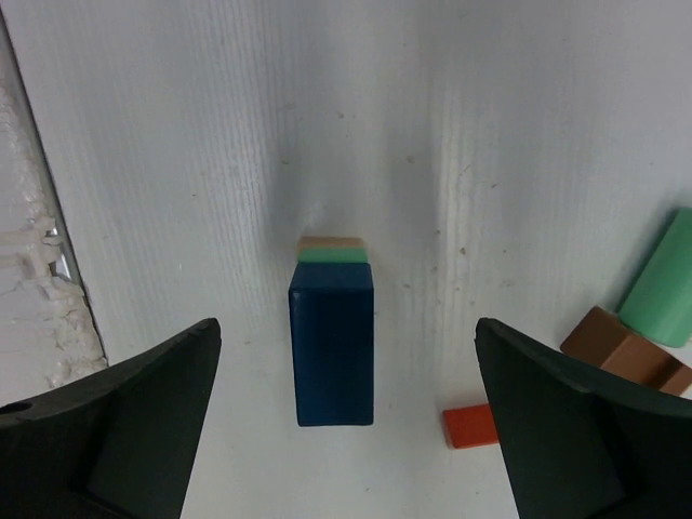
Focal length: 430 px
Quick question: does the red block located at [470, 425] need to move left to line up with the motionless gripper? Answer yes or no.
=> Yes
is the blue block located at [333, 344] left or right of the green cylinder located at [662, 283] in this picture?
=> left
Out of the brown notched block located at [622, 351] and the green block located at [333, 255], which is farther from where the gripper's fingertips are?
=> brown notched block
